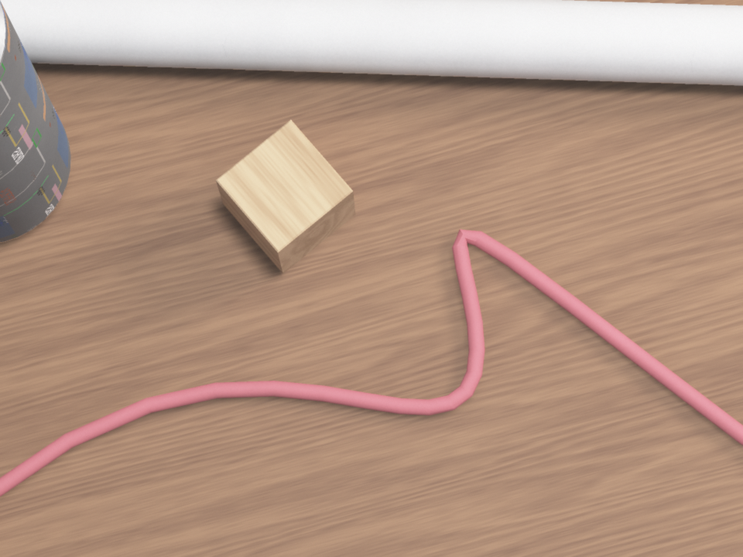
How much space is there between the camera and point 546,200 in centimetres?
78.0

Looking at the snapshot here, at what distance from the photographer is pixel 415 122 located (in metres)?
0.787

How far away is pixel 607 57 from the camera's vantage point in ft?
2.516

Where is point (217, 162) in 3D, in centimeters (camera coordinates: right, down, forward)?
(-4.8, -3.7, 78.5)

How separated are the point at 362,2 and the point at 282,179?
0.063 meters

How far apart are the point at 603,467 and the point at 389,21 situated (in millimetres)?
152

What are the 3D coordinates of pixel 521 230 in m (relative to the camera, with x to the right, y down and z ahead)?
(0.047, -0.015, 0.778)

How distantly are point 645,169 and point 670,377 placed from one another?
6.8 cm

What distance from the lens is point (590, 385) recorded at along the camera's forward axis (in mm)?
767

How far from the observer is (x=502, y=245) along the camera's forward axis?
0.773 m

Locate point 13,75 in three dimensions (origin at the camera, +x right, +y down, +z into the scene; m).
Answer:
(-0.097, -0.055, 0.676)

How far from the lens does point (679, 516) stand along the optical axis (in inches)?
29.82

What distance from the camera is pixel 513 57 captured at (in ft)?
2.521

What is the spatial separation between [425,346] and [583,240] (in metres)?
0.060

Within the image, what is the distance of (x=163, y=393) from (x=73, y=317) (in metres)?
0.037

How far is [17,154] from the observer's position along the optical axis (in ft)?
2.338

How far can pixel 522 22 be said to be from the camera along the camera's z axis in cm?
76.7
